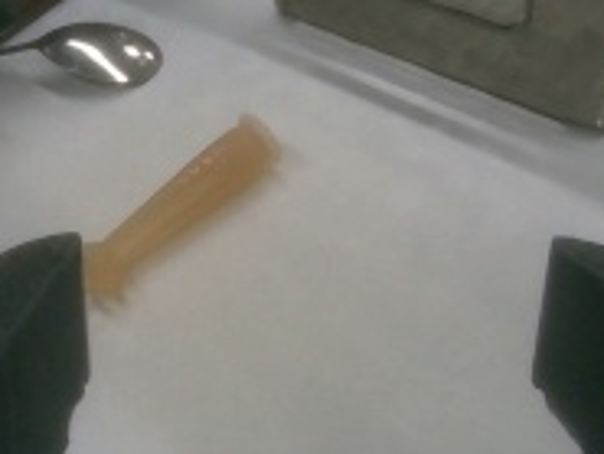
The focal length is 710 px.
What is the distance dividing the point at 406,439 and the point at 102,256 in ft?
0.366

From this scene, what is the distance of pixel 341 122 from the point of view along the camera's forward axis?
26.7cm

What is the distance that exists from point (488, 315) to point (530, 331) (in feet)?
0.040

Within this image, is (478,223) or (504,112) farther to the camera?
(504,112)

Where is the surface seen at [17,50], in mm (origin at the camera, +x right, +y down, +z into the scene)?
(-126, -78, 305)

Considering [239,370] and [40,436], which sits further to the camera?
[239,370]

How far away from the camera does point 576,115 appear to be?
247 millimetres

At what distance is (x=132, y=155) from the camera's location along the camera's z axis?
26.5 centimetres

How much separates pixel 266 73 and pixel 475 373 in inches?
5.93

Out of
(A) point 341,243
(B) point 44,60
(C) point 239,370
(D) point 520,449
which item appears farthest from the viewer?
(B) point 44,60

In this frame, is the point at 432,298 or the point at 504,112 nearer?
the point at 432,298

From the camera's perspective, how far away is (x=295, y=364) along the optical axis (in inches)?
8.00

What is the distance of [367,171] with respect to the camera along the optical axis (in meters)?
0.249

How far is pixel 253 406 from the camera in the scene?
19.6 centimetres

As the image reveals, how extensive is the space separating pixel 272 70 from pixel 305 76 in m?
0.015

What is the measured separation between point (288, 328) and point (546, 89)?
0.396ft

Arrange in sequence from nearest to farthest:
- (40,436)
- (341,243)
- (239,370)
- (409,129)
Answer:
(40,436) → (239,370) → (341,243) → (409,129)

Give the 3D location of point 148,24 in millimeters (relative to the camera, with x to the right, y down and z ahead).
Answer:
(-70, -92, 320)

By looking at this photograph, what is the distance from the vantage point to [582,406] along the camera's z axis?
0.091 metres

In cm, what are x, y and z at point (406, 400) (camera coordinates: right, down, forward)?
(2.8, 4.7, 19.4)

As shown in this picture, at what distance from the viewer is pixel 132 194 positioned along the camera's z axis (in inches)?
9.98

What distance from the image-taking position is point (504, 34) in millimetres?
243

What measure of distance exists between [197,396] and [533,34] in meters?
0.156
